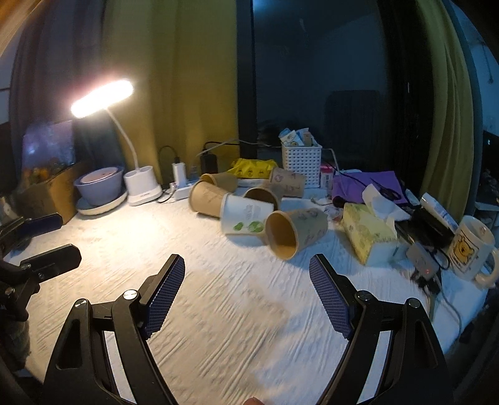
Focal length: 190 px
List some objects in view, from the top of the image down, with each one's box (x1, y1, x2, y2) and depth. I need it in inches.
1. white desk lamp: [70, 80, 162, 206], 19.3 in
2. white plastic basket: [282, 144, 322, 188], 18.6 in
3. yellow plastic package: [227, 158, 278, 179], 20.1 in
4. brown paper cup: [269, 167, 306, 198], 16.9 in
5. purple pouch: [331, 171, 408, 205], 16.6 in
6. brown paper cup: [200, 172, 238, 193], 18.4 in
7. black scissors: [371, 178, 402, 202], 14.6 in
8. brown paper cup: [189, 181, 227, 218], 14.6 in
9. brown paper cup: [244, 181, 284, 210], 13.3 in
10. white power strip: [173, 184, 193, 201], 19.0 in
11. white paper cup: [220, 194, 274, 235], 12.0 in
12. tissue box: [342, 203, 398, 266], 8.8 in
13. brown paper cup: [265, 208, 328, 260], 11.5 in

